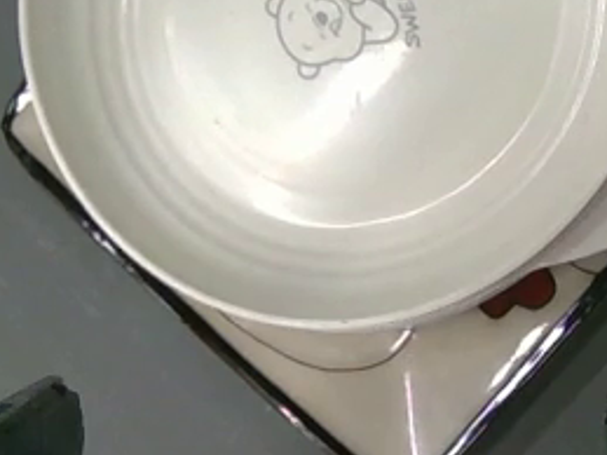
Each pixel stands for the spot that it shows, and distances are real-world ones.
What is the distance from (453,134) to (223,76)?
8.0 centimetres

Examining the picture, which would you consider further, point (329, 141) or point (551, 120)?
point (329, 141)

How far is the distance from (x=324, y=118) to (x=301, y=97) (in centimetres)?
1.0

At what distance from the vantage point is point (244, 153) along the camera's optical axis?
305 millimetres

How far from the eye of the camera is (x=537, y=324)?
28.4cm

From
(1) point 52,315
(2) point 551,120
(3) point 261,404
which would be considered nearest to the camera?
(2) point 551,120

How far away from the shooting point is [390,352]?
0.30m

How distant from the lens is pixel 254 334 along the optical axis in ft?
1.03

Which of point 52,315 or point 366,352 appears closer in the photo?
point 366,352

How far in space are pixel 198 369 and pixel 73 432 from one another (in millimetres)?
192

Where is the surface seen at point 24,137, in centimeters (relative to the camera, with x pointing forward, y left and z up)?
(34.9, 10.2, 3.3)

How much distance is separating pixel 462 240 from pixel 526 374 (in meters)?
0.05

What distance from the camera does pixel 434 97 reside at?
28.4 centimetres

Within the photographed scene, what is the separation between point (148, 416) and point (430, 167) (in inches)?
5.61

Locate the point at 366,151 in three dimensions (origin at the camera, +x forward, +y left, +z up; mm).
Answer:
(291, -20, 24)

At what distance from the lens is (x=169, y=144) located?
1.040 ft

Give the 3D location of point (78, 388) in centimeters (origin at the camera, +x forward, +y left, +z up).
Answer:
(35.3, 8.5, -6.1)

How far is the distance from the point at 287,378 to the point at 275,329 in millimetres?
17

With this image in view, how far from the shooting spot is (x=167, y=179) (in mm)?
315

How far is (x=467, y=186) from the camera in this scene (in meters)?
0.28

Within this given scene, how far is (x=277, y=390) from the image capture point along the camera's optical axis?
0.31 metres

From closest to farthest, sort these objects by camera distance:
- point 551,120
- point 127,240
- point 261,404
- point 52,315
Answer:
1. point 551,120
2. point 127,240
3. point 261,404
4. point 52,315

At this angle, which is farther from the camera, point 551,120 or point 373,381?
point 373,381
